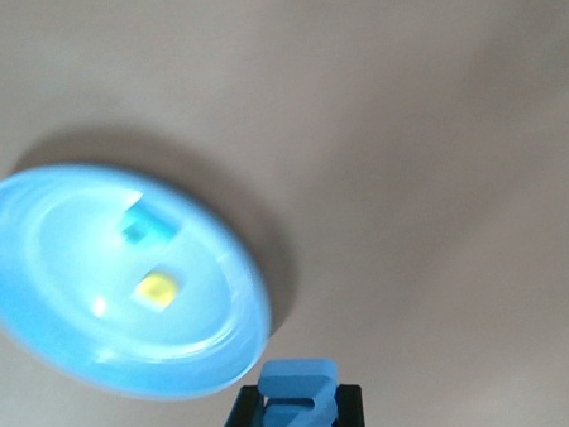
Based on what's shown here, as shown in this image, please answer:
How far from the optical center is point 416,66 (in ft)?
0.74

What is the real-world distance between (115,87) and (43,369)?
0.28m

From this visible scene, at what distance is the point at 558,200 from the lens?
249mm

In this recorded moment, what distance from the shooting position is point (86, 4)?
244 millimetres

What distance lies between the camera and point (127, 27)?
0.25 metres

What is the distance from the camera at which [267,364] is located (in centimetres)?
15.6

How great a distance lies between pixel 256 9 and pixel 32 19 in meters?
0.11

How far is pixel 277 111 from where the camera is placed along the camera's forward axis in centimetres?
25.4

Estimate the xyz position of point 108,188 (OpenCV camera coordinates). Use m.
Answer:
(-0.102, -0.014, 0.295)

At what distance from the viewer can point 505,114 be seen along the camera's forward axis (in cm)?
23.0

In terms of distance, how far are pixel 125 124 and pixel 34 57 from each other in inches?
2.10

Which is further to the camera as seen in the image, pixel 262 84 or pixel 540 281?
pixel 540 281

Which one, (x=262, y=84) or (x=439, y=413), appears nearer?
(x=262, y=84)

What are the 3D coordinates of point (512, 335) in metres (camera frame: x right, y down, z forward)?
(0.151, 0.081, 0.309)

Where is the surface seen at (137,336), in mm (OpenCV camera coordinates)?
(-108, 92, 371)

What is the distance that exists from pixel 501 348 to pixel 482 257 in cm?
8.2

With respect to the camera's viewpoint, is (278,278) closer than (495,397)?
Yes

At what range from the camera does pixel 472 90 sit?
22.7cm

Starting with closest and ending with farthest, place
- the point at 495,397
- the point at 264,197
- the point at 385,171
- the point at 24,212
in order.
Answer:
the point at 385,171 → the point at 264,197 → the point at 24,212 → the point at 495,397

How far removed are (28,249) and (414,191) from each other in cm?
25.2

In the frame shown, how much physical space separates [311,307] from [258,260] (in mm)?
50

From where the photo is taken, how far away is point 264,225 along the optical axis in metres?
0.30

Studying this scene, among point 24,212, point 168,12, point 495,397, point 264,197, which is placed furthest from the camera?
point 495,397
